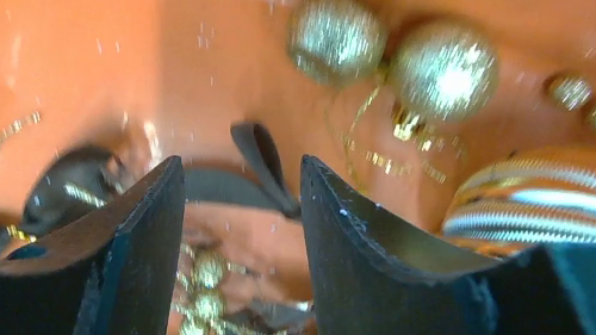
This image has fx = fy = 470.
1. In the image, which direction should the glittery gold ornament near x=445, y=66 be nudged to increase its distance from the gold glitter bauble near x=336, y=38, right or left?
right
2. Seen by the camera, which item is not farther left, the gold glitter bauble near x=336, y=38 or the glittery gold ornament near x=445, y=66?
the glittery gold ornament
